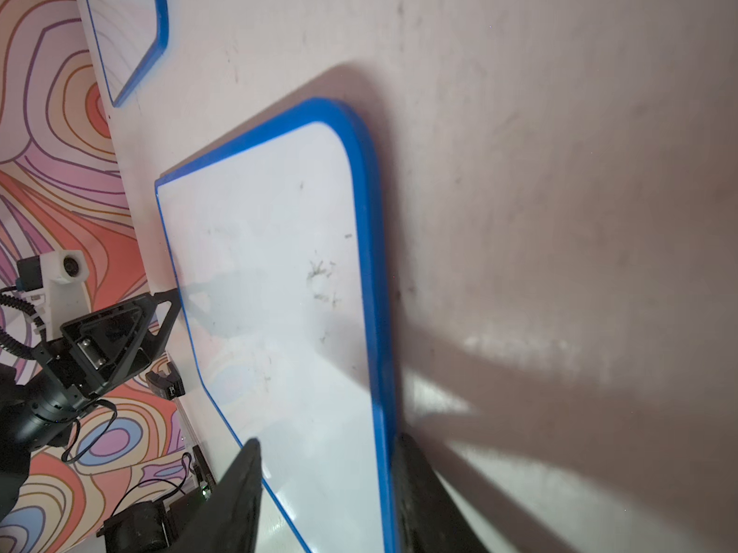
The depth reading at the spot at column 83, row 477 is fifty-nine centimetres.
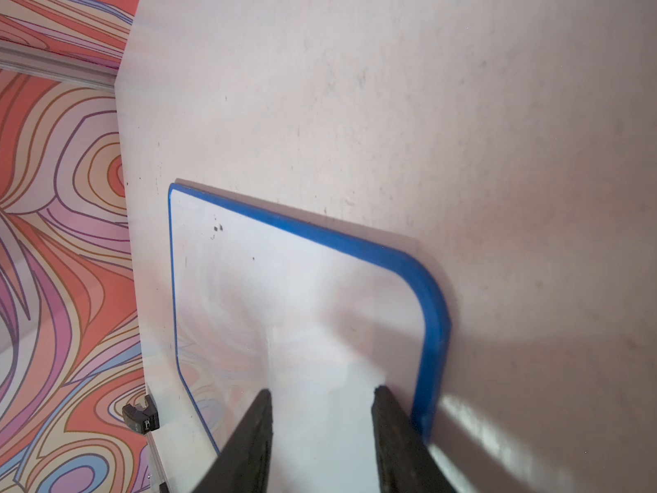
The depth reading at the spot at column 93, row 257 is fifty-nine centimetres.
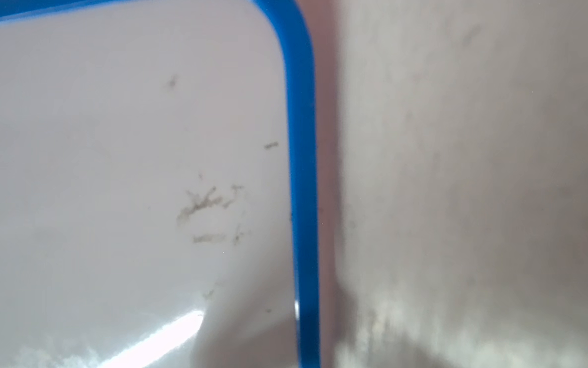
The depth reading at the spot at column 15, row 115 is eight centimetres.
